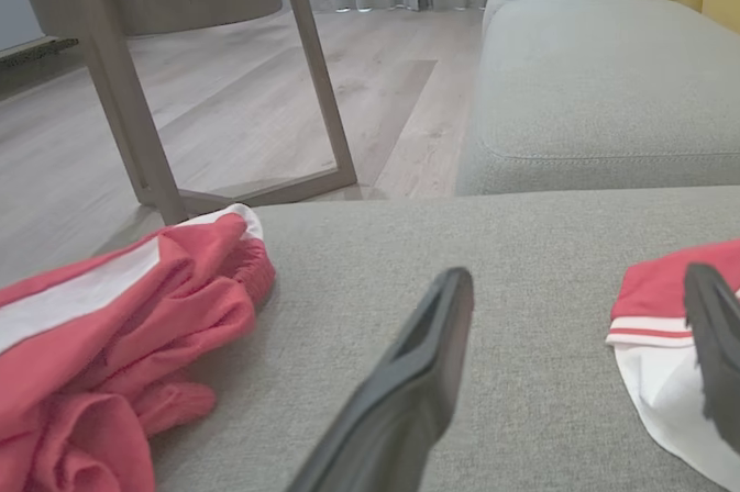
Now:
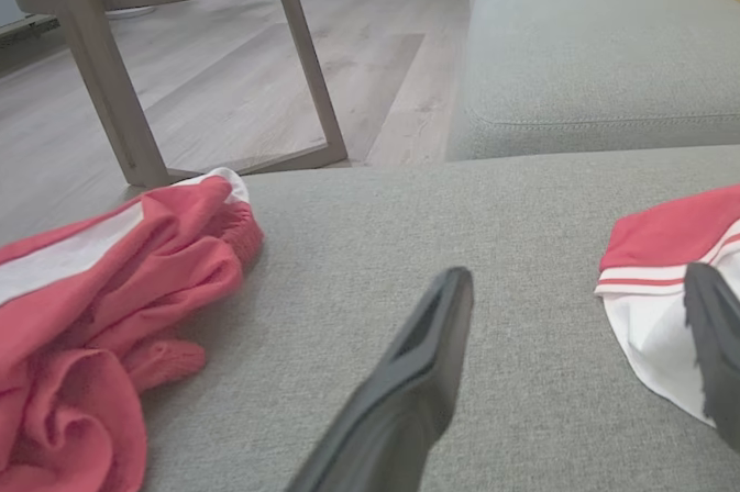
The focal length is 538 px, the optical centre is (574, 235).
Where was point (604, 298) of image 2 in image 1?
[615, 347]
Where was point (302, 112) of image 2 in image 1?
[314, 136]
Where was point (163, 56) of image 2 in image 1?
[178, 76]
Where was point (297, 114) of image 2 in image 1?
[308, 138]
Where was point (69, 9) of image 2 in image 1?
[91, 35]
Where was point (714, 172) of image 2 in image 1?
[724, 216]
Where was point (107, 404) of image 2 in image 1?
[117, 451]
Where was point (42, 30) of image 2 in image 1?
[61, 47]
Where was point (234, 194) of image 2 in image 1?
[249, 231]
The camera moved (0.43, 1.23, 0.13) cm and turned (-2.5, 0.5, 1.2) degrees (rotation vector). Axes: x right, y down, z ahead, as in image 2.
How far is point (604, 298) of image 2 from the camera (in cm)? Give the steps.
Match in image 1: (615, 347)
Lens distortion: small
Without the rotation = (615, 347) rotated by (2.5, -0.5, -1.2) degrees = (612, 322)
Disparity in y = 322 - 298 = 24 px
Pixels from centre = 322 - 235 = 87 px
Depth = (focal length * move down - pixels from centre * move ahead) / disparity = (538 * 1.23 - 87 * 0.13) / 24 = (661.74 - 11.31) / 24 = 650.43 / 24 = 27.1 cm
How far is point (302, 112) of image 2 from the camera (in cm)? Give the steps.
Match in image 1: (314, 136)
Lens distortion: small
Without the rotation = (314, 136) rotated by (2.5, -0.5, -1.2) degrees = (304, 117)
Disparity in y = 117 - 112 = 5 px, too small to triangulate
Depth by eye ≈ 154.4 cm
